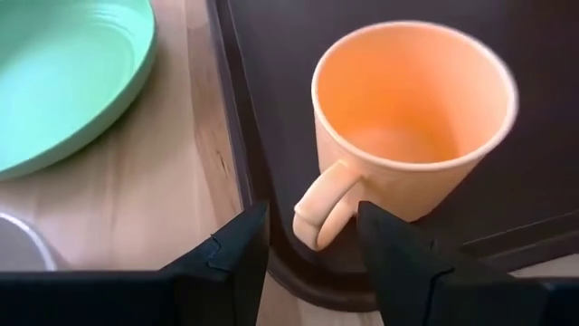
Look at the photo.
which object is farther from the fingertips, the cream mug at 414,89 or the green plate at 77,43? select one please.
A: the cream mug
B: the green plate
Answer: B
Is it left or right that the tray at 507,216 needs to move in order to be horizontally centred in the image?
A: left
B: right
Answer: A
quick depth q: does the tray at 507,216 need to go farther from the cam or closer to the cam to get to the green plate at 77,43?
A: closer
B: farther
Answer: B
